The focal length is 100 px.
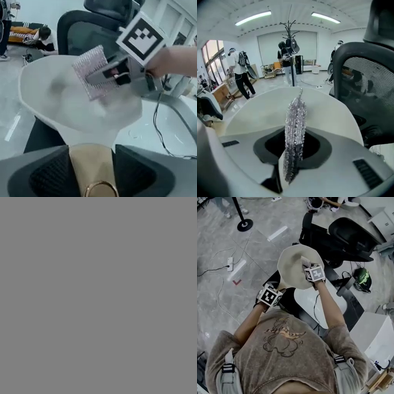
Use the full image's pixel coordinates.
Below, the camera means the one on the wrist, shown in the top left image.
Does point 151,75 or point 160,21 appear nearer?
point 151,75

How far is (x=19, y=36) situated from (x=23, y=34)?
12.8 centimetres

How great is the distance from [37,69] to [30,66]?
0.081 feet

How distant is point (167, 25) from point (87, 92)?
4.616 metres

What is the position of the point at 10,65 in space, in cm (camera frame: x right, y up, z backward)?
(-170.8, 64.3, -156.1)

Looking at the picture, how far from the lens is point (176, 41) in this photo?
3357 millimetres

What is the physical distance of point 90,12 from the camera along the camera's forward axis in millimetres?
302

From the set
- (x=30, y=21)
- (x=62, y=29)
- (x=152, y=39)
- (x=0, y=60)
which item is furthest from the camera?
(x=30, y=21)

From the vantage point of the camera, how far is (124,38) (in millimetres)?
159

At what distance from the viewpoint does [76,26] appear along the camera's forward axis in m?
0.322

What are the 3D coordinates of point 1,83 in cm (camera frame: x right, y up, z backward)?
(-146.6, 21.5, -117.5)

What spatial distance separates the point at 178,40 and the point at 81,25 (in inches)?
196.58

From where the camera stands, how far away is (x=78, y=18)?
0.981 feet

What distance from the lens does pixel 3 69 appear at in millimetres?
1408

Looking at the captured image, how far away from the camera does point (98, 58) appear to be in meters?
0.246

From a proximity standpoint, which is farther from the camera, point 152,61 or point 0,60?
point 0,60

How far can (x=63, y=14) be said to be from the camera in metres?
0.282
